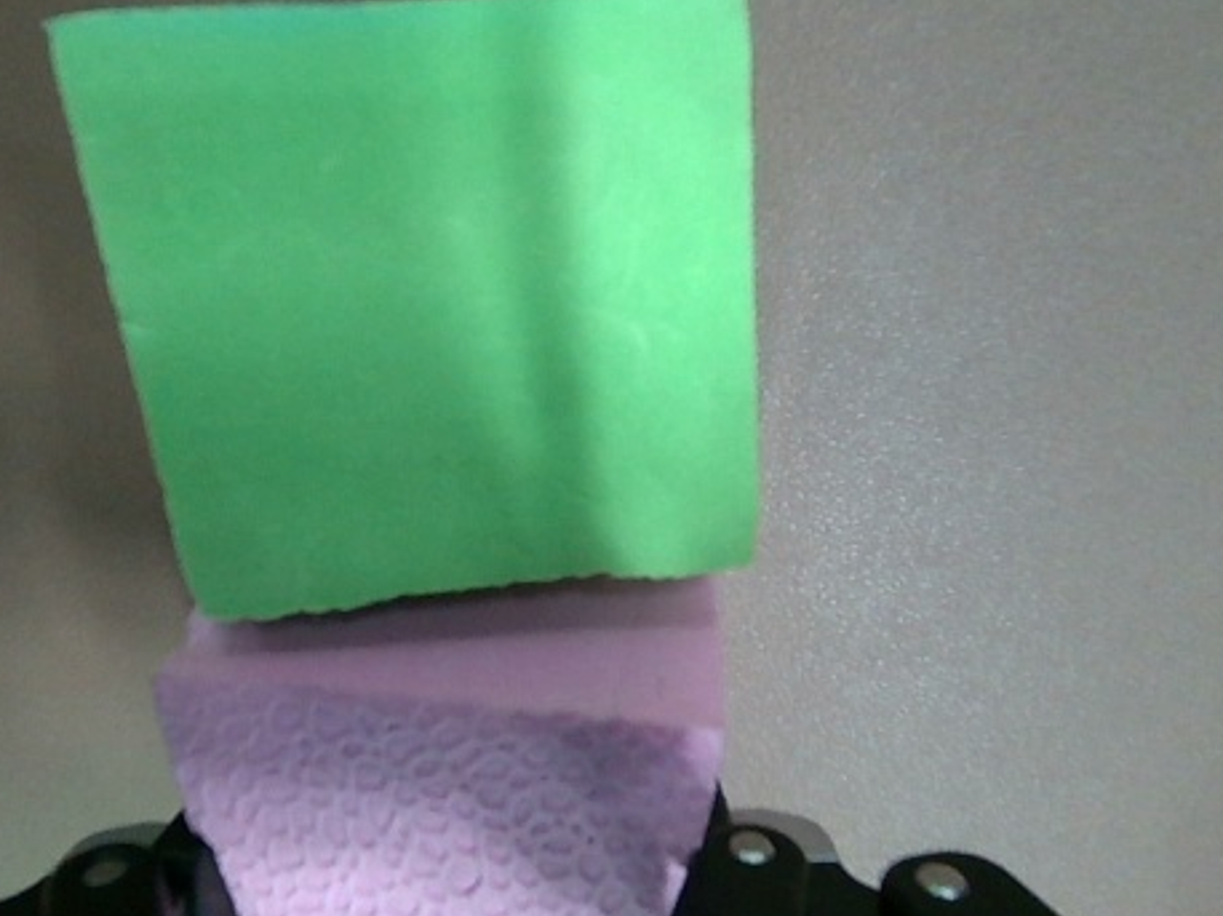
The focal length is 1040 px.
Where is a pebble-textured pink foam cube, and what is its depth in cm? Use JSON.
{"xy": [444, 829], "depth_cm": 11.7}
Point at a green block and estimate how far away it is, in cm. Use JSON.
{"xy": [425, 241], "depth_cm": 9.4}
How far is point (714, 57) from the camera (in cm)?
9.0
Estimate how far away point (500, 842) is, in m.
0.117
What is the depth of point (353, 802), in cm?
11.7
